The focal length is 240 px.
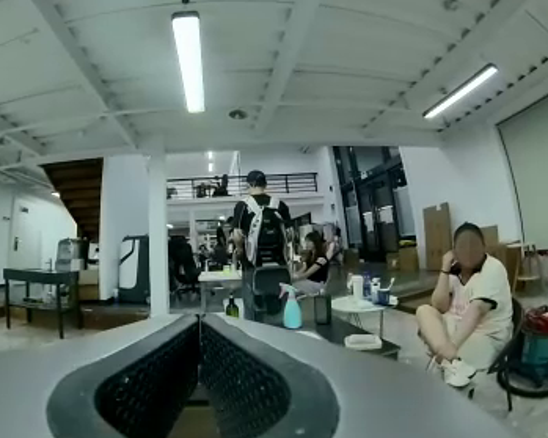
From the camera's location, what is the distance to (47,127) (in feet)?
7.19

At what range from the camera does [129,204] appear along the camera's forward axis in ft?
11.68

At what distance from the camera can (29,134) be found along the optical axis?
7.095 feet

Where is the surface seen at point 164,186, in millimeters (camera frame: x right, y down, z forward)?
(-1494, -453, 3003)

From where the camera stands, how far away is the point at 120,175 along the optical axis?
10.877ft

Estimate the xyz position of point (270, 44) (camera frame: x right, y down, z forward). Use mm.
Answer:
(57, -1580, 1905)

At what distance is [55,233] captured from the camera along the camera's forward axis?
441.5cm

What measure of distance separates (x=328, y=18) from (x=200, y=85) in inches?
49.65

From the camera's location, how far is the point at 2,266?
2.84 m

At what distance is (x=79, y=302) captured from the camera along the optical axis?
2.55 m

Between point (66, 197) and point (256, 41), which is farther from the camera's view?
point (66, 197)

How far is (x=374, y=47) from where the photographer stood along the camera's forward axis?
2.11 meters

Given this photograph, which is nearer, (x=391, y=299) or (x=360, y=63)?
(x=391, y=299)

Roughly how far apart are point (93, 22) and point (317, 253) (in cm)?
340.6

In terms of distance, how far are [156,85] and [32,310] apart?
376.6 cm

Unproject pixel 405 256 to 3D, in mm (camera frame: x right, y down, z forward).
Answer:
(2952, 840, 5324)

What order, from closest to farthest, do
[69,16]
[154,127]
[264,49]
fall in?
[69,16] → [264,49] → [154,127]

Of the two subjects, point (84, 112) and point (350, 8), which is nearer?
point (350, 8)

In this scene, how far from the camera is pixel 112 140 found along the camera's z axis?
2890 millimetres

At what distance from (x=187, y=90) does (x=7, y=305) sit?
368.0cm

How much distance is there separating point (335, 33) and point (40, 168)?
5.39 meters

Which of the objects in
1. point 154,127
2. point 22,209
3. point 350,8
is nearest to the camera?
point 350,8

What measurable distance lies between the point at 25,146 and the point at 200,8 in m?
3.31
